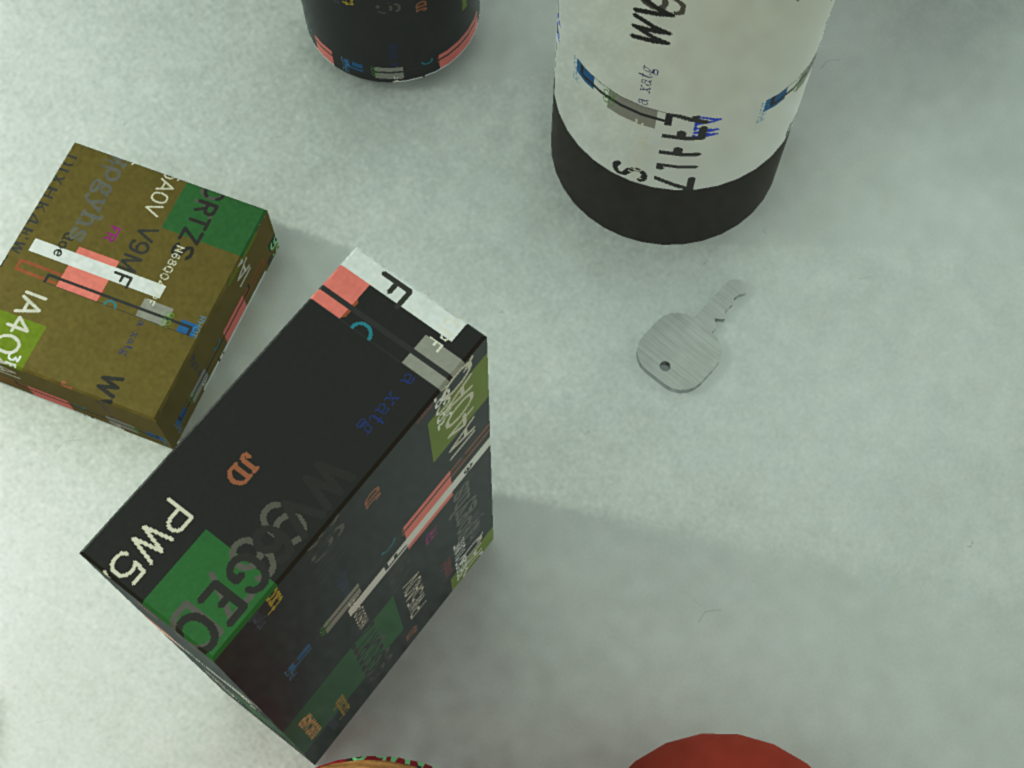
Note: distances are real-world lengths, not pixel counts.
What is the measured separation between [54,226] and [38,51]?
0.10 meters

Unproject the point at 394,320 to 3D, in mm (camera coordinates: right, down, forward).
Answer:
(-27, -15, 319)

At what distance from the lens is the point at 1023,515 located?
475mm

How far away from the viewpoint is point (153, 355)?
18.32 inches

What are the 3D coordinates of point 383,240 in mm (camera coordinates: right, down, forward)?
(-48, -54, 515)

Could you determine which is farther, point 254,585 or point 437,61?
point 437,61

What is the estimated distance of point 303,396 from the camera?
1.021ft

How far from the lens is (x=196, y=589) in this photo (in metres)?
0.29

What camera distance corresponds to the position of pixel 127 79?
54.3cm

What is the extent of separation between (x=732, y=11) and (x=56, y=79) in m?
0.29

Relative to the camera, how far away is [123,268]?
478 mm

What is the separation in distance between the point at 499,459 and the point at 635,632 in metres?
0.08

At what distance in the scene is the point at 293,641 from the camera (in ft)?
1.09

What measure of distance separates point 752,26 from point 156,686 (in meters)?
0.28

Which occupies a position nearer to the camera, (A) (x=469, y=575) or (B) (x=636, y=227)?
(A) (x=469, y=575)

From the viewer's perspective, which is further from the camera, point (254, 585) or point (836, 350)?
point (836, 350)

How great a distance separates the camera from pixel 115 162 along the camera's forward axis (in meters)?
0.49
